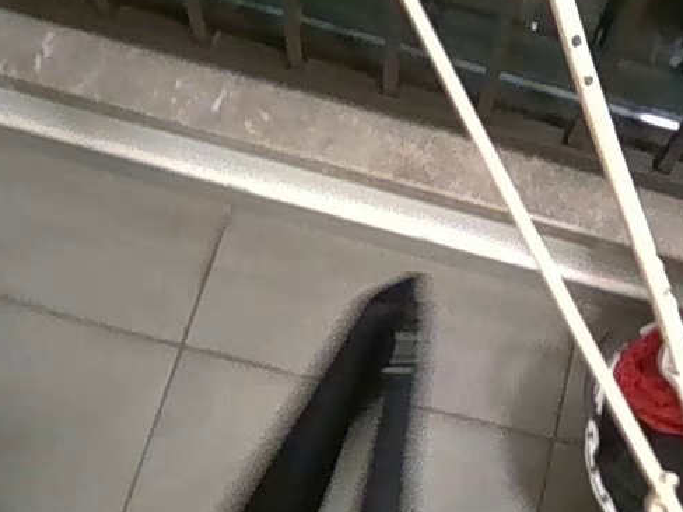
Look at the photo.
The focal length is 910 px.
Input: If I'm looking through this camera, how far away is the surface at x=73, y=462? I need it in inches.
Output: 55.4 inches
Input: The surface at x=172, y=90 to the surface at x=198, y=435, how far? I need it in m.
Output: 0.506 meters
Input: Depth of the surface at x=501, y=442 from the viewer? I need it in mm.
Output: 1391 millimeters
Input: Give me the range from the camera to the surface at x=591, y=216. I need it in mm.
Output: 1231 millimeters
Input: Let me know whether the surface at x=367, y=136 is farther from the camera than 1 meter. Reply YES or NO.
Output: YES
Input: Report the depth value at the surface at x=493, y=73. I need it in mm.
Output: 1141 millimeters
